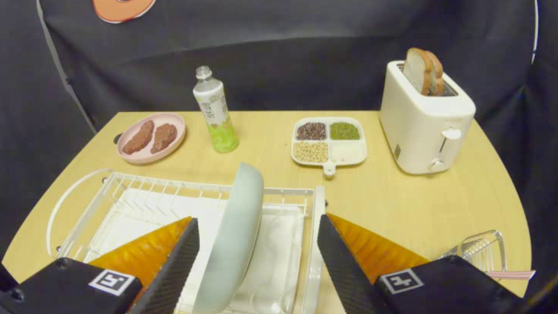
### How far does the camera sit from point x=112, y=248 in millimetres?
345 millimetres

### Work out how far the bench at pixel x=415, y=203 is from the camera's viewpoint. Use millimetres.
392 millimetres

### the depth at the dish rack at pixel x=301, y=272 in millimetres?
318 millimetres

